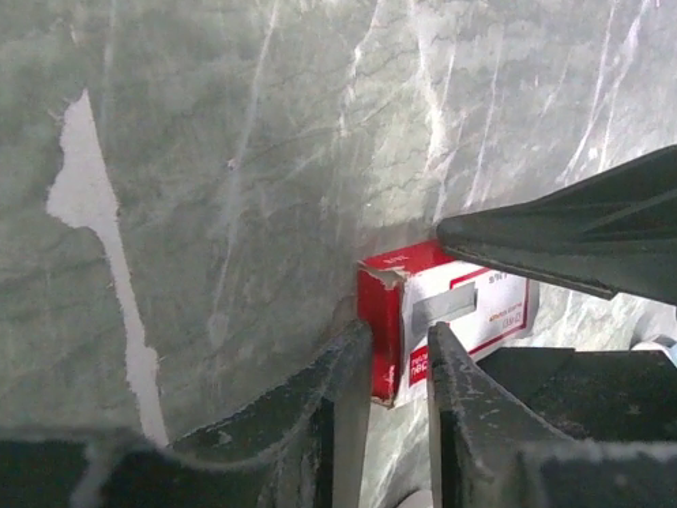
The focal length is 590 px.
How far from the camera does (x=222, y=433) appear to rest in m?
0.08

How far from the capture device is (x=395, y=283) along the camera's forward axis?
0.476ft

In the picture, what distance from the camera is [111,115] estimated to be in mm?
103

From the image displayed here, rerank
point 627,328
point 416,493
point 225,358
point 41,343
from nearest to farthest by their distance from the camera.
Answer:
point 41,343
point 225,358
point 416,493
point 627,328

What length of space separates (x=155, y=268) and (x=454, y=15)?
10.2cm

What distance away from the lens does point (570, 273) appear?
13.7 centimetres

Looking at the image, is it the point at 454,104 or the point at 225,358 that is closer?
the point at 225,358

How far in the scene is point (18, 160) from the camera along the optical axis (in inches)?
3.75

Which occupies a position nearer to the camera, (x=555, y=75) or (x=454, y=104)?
(x=454, y=104)

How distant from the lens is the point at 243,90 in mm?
118

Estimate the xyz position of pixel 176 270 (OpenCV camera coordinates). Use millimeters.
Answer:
(-30, 3, 117)

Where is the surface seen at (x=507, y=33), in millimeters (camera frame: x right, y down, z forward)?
(52, -68, 175)

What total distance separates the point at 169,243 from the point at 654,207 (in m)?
0.11

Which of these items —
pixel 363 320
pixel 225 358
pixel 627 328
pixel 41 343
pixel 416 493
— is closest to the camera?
pixel 41 343

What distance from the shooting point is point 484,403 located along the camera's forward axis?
0.289 ft

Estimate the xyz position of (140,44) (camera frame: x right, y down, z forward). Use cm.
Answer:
(-3.2, -3.5, 10.3)

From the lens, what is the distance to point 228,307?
128mm

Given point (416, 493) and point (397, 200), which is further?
point (416, 493)

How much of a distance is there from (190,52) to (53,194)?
0.03 metres

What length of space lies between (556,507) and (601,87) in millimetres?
238

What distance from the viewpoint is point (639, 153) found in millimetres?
278

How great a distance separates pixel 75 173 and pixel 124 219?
1.1 centimetres
